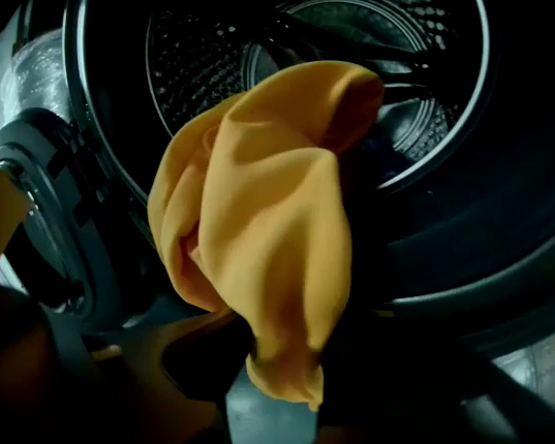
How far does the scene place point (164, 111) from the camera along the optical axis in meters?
0.17

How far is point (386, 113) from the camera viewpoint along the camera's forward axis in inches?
12.13

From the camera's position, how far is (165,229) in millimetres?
112

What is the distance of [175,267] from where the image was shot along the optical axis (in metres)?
0.11

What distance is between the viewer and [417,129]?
28.6 cm

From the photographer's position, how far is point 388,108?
11.73 inches

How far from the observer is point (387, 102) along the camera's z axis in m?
0.29

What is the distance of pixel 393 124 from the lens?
31.6 centimetres
